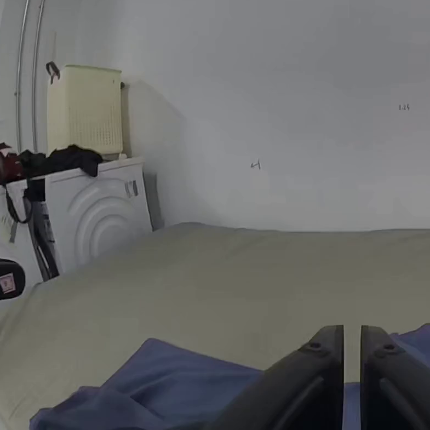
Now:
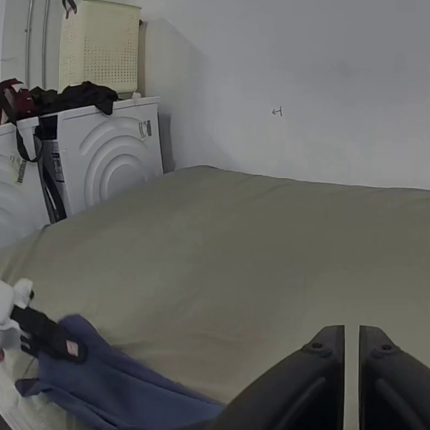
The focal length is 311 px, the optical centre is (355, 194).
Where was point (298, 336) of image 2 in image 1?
hidden
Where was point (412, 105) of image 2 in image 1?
[385, 145]
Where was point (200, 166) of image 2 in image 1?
[187, 222]
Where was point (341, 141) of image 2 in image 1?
[319, 189]
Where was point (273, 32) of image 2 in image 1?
[244, 87]
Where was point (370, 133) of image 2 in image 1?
[347, 178]
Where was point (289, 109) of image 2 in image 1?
[266, 161]
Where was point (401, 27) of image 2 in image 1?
[366, 69]
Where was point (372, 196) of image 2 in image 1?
[351, 242]
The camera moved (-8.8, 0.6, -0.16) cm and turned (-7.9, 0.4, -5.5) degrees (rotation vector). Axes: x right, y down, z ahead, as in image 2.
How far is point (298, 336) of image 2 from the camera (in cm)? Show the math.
Match in image 1: hidden, so can't triangulate
Estimated depth: about 43.8 cm
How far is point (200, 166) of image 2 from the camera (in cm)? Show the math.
Match in image 1: (187, 222)
Lens distortion: too large to triangulate
Estimated depth: about 137.5 cm
